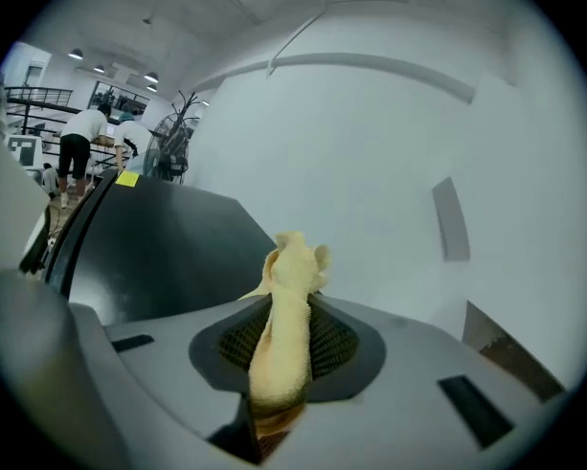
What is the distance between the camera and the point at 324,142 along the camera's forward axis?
0.545 metres

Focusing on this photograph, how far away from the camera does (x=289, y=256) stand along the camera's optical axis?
10.9 cm

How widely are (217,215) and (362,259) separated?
1.564 feet

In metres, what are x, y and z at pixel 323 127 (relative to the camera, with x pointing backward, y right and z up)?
(-0.542, 0.136, 0.477)

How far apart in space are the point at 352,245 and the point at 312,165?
14.60 inches

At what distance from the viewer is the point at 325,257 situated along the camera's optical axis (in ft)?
0.385

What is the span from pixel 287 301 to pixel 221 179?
1.031 meters

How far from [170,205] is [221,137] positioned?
41.80 inches

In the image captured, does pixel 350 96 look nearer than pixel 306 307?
No

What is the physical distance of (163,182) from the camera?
274 mm

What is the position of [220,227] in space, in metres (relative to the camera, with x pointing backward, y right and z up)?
(-0.297, -0.161, 0.016)

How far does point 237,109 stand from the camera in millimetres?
872

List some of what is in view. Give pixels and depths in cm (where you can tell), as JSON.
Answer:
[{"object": "cloth", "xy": [283, 322], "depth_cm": 9.6}, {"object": "sticker", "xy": [128, 178]}]

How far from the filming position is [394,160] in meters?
0.418

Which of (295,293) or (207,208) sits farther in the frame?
(207,208)

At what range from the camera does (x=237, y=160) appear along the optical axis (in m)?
0.823

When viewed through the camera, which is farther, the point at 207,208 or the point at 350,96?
the point at 350,96

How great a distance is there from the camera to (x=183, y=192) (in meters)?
0.302
